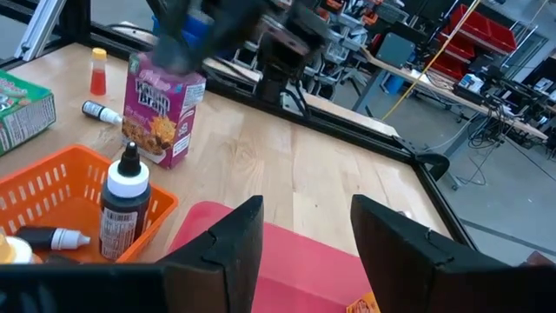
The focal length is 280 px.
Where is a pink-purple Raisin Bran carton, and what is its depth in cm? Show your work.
Location: (162, 94)
Edge pixels: (125, 102), (193, 121)
Size in pixels = sqrt((193 - 125)^2 + (121 - 102)^2) = 71 px
Physical size: about 7.7 cm
Distance from the camera = focal length * physical size / size in pixels = 280 * 7.7 / 71 = 30.4 cm
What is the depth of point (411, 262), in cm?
6.6
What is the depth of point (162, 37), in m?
0.186
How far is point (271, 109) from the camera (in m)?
0.573
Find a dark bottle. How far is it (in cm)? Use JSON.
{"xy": [126, 188], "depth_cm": 19.9}
